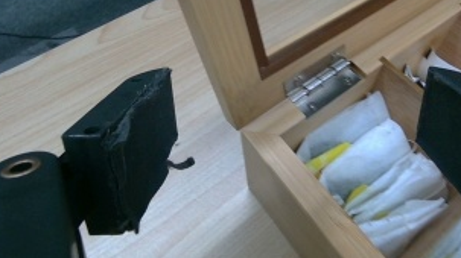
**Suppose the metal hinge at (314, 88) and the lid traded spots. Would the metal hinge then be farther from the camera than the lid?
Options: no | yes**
yes

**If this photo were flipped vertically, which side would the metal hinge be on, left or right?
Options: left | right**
right

